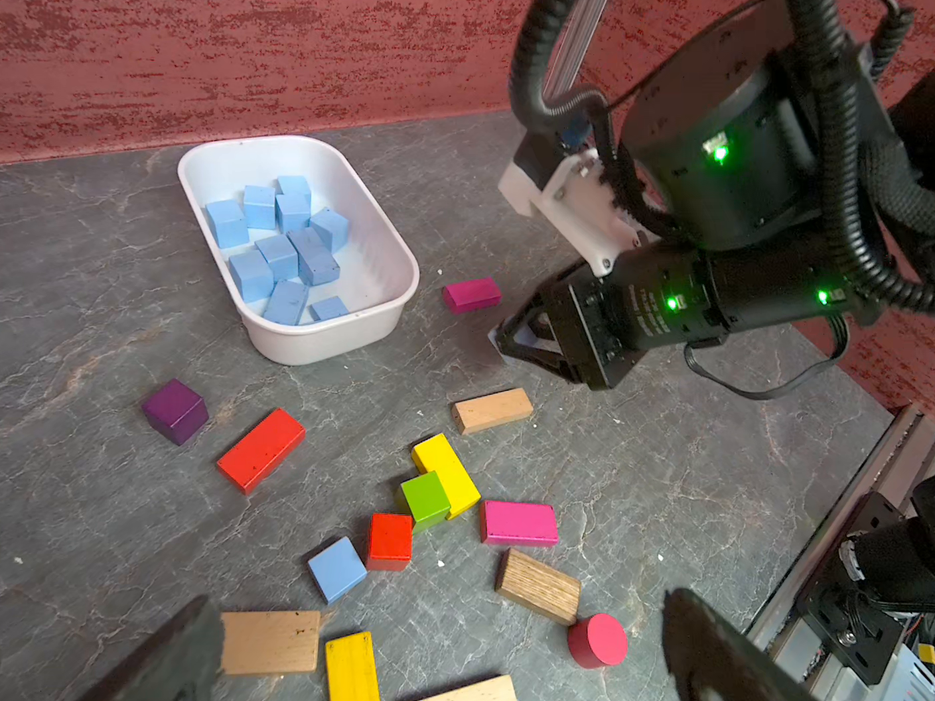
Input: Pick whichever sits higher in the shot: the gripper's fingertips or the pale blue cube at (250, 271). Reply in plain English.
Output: The pale blue cube at (250, 271) is higher in the shot.
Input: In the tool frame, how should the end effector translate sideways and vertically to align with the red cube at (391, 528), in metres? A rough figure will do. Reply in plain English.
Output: The sideways and vertical offset from the gripper's axis to the red cube at (391, 528) is 0.04 m left and 0.15 m down.
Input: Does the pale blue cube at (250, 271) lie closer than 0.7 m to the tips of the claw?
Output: Yes
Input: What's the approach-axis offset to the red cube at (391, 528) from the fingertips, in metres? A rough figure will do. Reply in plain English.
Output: Ignoring sideways offset, the red cube at (391, 528) is ahead of the fingertips along the tool axis by 0.17 m.
